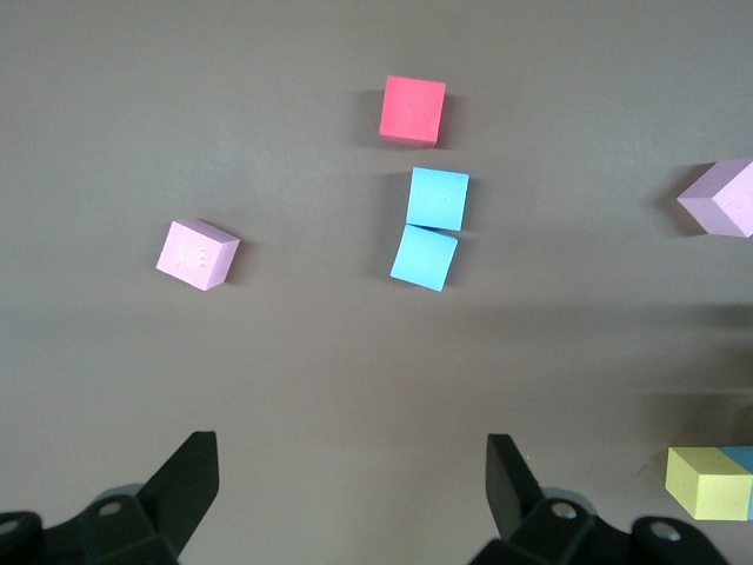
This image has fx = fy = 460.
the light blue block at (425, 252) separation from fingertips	14.1in
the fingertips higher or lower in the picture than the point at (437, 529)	higher
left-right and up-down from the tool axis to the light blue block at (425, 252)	right by 2.3in, up by 2.8in
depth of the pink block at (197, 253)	20.3in
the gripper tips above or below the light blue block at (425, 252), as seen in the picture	below
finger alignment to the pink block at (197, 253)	left by 7.8in, up by 2.7in
